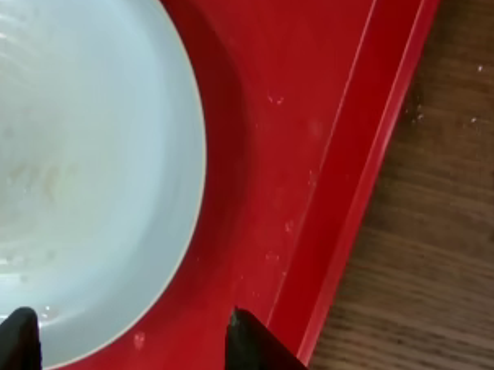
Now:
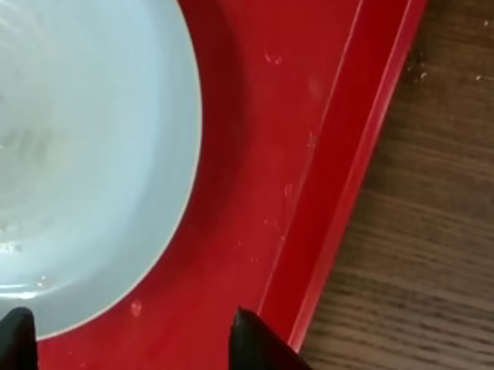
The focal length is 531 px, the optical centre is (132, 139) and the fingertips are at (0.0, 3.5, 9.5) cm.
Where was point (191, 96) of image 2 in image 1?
[195, 136]
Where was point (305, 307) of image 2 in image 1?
[307, 338]
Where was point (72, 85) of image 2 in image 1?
[80, 122]
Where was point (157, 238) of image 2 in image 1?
[161, 273]
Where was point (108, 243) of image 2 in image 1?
[112, 276]
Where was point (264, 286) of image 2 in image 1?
[266, 319]
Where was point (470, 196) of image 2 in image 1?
[467, 235]
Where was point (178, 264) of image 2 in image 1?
[181, 299]
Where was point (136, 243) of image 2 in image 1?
[140, 277]
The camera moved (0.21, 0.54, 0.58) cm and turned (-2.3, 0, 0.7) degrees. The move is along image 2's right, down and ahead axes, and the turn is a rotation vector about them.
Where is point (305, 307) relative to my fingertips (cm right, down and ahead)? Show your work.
In image 1: (307, 338)
Lens distortion: small
With the camera's turn undone = (307, 338) rotated by (2.3, 0, -0.7) degrees = (307, 312)
Disparity in y = 312 - 307 = 5 px, too small to triangulate
Estimated depth: about 19.4 cm
Right of the camera = (x - centre x) * depth / focal length = (305 - 132) * 19.4 / 531 = 6.3 cm
Down from the camera = (y - centre y) * depth / focal length = (307 - 139) * 19.4 / 531 = 6.1 cm
Offset = (right, down, depth) - fingertips = (6.3, 6.1, 19.4) - (0.0, 3.5, 9.5) = (6.3, 2.6, 9.9) cm
Between the fingers? no
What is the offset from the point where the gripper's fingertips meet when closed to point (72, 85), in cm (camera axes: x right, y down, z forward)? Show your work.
In image 1: (80, 122)
Lens distortion: small
With the camera's turn undone = (80, 122) rotated by (2.3, 0, -0.7) degrees = (80, 101)
Disparity in y = 101 - 85 = 16 px
Pixels from centre = 101 - 139 = -38 px
Depth = (focal length * move down - pixels from centre * move ahead) / disparity = (531 * 0.54 - (-38) * 0.58) / 16 = (286.74 - (-22.04)) / 16 = 308.78 / 16 = 19.3 cm
Right of the camera = (x - centre x) * depth / focal length = (72 - 132) * 19.3 / 531 = -2.2 cm
Down from the camera = (y - centre y) * depth / focal length = (85 - 139) * 19.3 / 531 = -2.0 cm
Offset = (right, down, depth) - fingertips = (-2.2, -2.0, 19.3) - (0.0, 3.5, 9.5) = (-2.2, -5.5, 9.8) cm
Between the fingers? no
